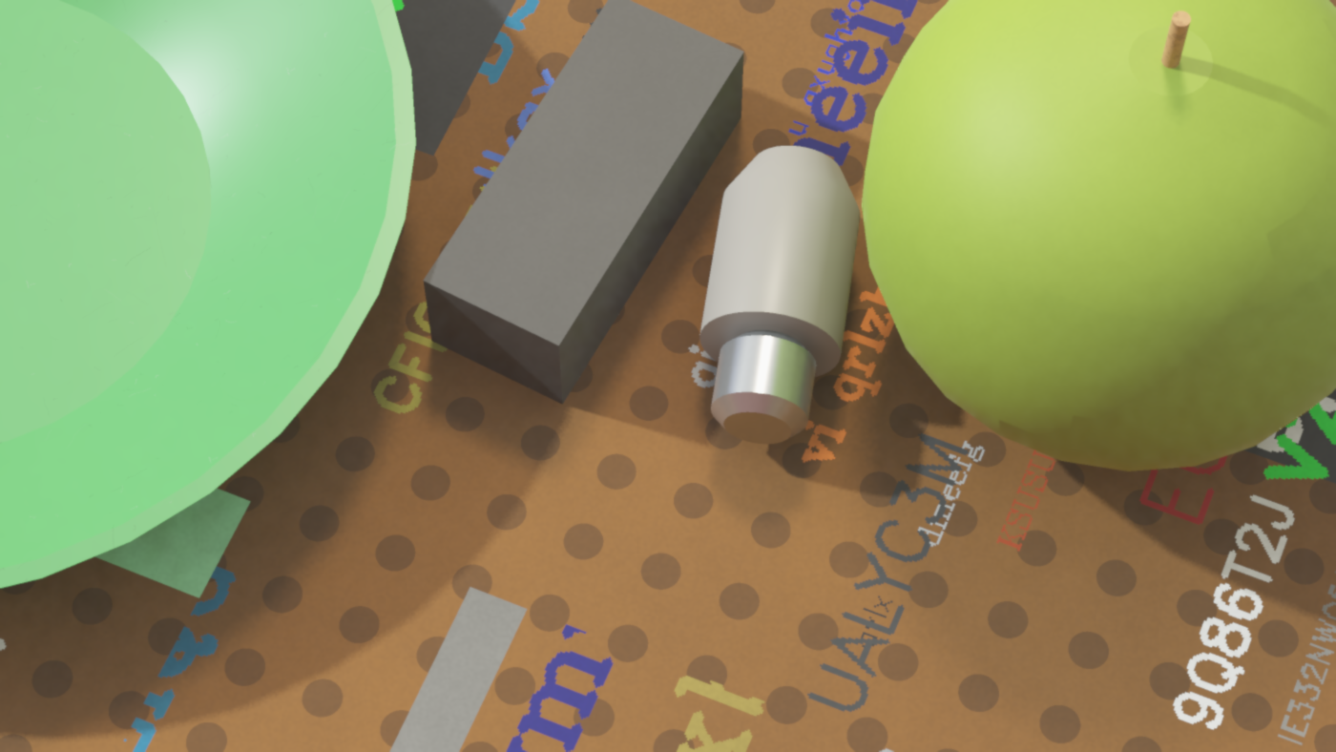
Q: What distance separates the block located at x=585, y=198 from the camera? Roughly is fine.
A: 19in
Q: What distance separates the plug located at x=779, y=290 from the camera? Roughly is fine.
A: 19in
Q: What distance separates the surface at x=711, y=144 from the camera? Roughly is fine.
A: 20in
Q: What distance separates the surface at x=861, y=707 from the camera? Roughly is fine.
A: 18in
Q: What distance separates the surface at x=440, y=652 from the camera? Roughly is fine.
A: 19in
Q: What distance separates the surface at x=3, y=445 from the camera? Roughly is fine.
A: 19in
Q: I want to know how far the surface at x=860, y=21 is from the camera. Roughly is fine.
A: 21in
